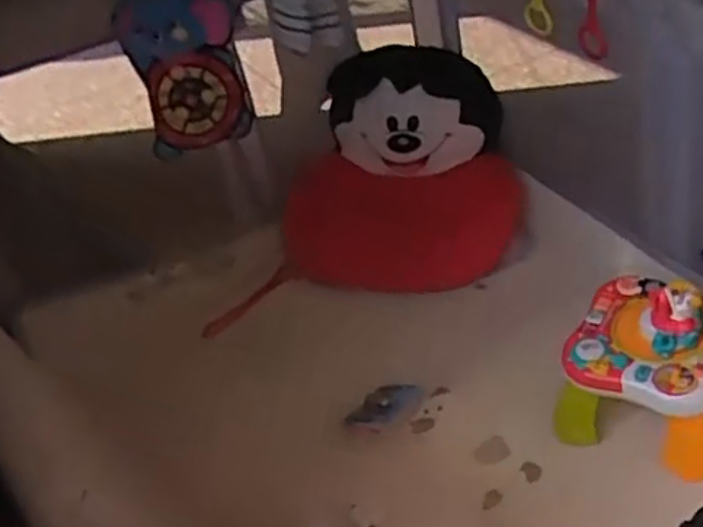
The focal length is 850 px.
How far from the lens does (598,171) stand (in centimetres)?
174.8

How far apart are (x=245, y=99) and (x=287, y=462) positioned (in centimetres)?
77.2

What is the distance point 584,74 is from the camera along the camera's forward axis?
83.24 inches

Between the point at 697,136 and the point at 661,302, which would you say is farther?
the point at 697,136

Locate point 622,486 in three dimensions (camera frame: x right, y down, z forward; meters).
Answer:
(0.463, 0.388, 1.411)

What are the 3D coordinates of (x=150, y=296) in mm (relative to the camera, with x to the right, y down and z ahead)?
(-405, 68, 1944)

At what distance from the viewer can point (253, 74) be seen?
2.522m

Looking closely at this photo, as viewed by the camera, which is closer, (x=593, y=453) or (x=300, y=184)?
(x=593, y=453)

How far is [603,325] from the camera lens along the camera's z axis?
4.646 feet

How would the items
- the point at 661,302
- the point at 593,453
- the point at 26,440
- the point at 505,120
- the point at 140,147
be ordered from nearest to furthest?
1. the point at 26,440
2. the point at 661,302
3. the point at 593,453
4. the point at 505,120
5. the point at 140,147

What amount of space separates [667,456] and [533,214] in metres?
0.642

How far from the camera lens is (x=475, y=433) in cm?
152.3

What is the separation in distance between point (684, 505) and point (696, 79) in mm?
766

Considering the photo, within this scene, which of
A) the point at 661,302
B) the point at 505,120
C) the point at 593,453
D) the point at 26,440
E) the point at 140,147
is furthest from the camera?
the point at 140,147

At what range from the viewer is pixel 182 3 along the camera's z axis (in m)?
1.658

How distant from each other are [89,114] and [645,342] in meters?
1.829

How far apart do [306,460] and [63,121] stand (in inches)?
61.83

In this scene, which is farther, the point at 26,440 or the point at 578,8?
the point at 578,8

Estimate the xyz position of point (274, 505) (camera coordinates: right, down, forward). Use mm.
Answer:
(-110, 373, 1380)

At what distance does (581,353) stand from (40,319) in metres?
1.076

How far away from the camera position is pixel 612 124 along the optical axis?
1.832m

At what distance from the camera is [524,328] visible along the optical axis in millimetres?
1760

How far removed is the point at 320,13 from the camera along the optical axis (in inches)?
67.01
